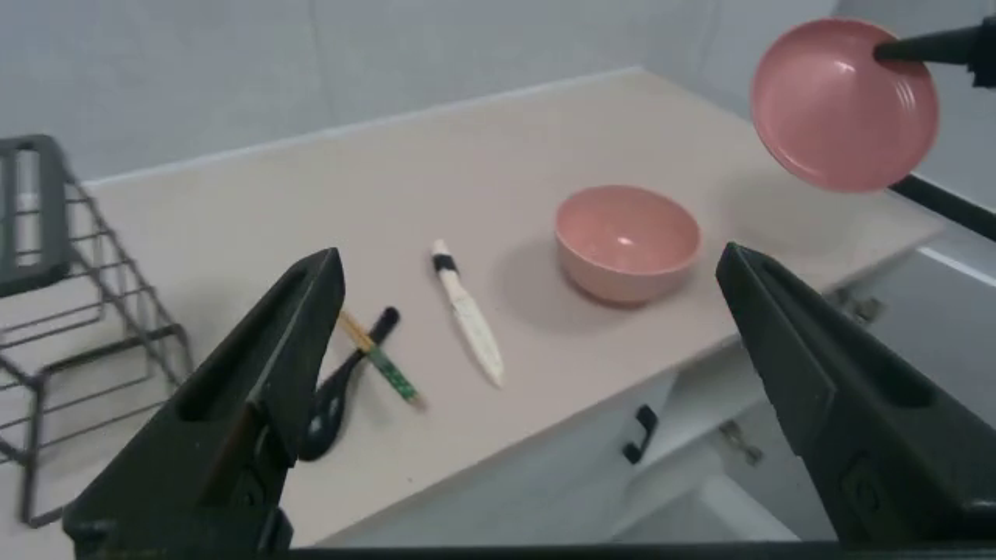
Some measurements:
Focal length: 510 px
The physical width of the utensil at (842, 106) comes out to 6.8 in.
